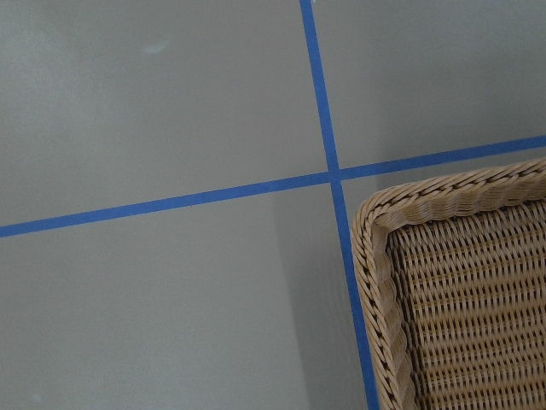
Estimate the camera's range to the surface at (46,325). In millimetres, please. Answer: About 367 mm from the camera.
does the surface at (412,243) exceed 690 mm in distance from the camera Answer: No
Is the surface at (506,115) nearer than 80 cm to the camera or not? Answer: Yes
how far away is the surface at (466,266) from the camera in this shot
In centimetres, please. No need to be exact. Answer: The depth is 33 cm.
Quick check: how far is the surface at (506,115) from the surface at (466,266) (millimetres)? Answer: Roughly 140 mm.
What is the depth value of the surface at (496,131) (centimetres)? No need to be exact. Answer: The camera is 35 cm from the surface at (496,131).
